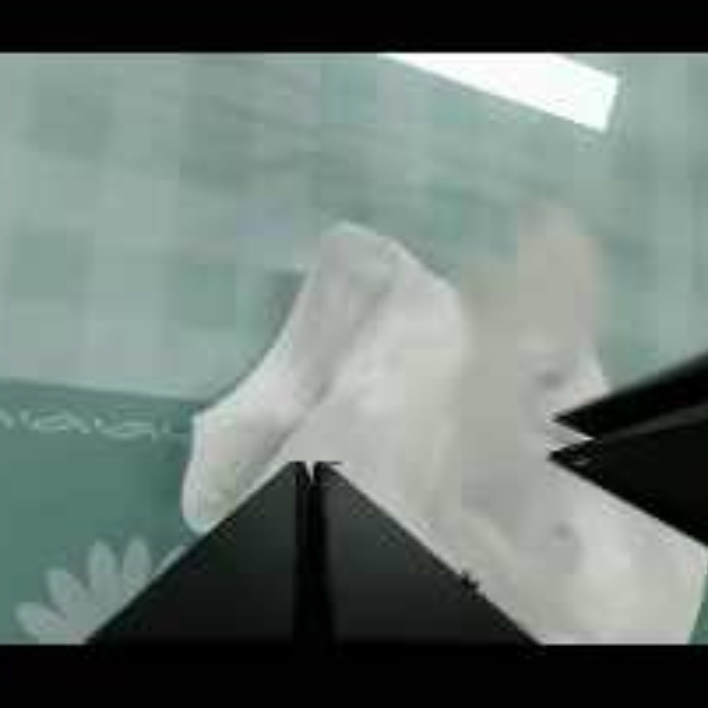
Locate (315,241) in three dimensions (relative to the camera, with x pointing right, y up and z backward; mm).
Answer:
(-22, 63, -471)

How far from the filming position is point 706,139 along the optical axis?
0.63 meters

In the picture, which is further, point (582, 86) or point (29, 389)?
point (582, 86)

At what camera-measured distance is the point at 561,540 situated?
0.53m

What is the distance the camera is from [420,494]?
0.48 m

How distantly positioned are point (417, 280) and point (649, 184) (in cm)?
21.1

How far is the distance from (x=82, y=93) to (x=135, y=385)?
14.9cm

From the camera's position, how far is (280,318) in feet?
1.49

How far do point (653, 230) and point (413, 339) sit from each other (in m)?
0.21

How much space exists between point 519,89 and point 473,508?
0.888 ft

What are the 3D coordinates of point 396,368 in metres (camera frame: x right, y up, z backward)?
(0.024, -0.008, -0.486)

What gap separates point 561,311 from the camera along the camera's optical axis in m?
0.55

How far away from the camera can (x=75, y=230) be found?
0.41 meters

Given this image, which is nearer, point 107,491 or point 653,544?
point 107,491

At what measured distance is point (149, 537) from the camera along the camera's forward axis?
1.328 ft

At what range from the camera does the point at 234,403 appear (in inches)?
17.19

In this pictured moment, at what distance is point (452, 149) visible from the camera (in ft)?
1.72

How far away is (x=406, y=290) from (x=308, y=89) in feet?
0.42

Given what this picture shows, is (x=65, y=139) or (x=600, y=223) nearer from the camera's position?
(x=65, y=139)

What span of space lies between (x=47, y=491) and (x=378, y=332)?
0.649 ft

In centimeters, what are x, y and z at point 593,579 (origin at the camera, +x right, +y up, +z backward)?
(14.9, -14.1, -53.3)
